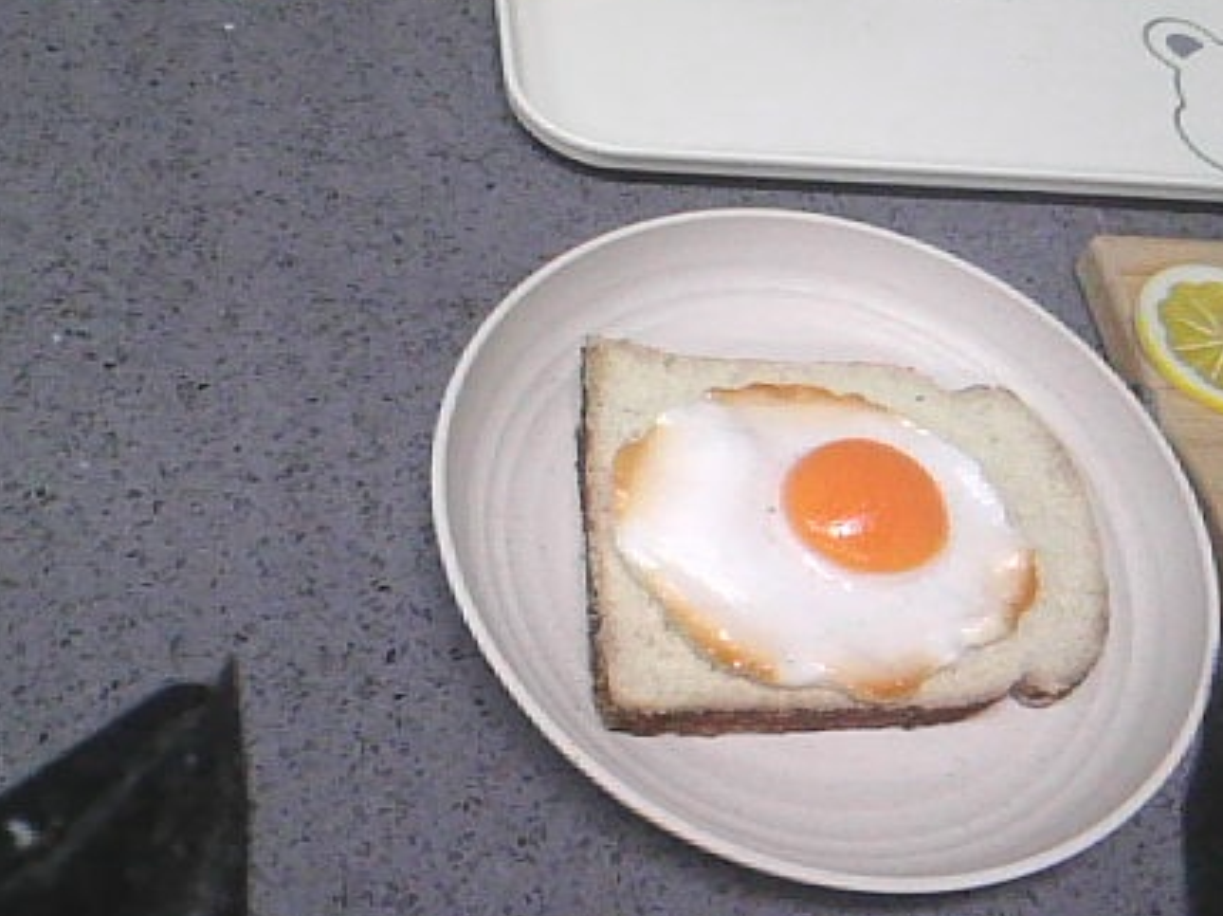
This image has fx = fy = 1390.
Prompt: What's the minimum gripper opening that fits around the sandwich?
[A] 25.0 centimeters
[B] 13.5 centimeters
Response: [B]

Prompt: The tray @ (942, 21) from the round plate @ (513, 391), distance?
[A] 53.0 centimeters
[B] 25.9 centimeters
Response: [B]

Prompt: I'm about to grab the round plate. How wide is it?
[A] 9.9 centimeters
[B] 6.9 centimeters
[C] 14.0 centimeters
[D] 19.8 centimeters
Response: [D]

